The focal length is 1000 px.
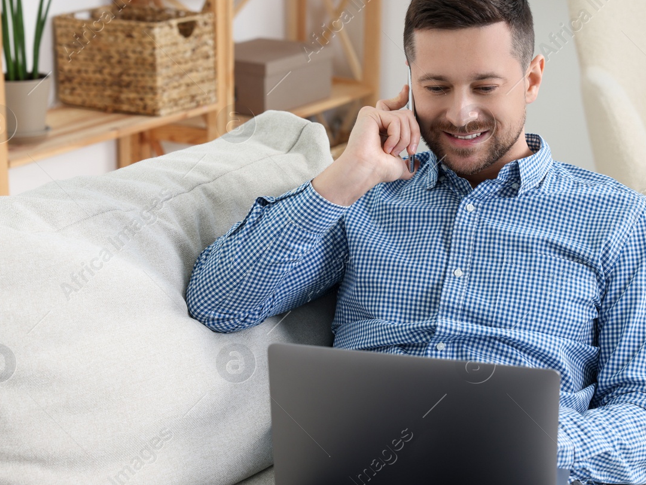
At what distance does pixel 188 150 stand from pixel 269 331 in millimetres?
319

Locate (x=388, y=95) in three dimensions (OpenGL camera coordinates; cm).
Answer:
(24, 53, -361)

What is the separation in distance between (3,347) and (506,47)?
28.1 inches

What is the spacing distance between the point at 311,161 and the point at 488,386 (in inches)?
25.3

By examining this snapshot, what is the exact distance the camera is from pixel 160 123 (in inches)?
104

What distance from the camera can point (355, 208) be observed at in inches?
55.2

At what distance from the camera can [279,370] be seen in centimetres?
100

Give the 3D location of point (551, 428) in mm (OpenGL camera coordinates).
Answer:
(215, -175, -937)

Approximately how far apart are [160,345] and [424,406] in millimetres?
346

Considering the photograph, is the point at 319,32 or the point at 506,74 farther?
the point at 319,32

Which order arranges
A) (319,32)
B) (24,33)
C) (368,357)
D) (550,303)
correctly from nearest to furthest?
(368,357) → (550,303) → (24,33) → (319,32)

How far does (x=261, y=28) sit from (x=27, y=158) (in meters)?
1.39

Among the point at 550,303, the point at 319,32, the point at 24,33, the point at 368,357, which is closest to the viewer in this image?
the point at 368,357

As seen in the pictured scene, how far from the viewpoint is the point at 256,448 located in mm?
1241

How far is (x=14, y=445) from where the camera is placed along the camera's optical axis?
1049 mm

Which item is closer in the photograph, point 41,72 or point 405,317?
point 405,317

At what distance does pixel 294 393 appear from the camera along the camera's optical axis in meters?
1.00

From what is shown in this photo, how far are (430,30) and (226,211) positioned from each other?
1.21ft

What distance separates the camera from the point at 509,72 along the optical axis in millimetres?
1288

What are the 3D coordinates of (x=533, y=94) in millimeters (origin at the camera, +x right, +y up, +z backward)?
(294, 205, -1386)

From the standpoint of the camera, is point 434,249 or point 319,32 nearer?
point 434,249

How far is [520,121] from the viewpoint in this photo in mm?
1314

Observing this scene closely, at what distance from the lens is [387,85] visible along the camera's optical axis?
11.9 ft
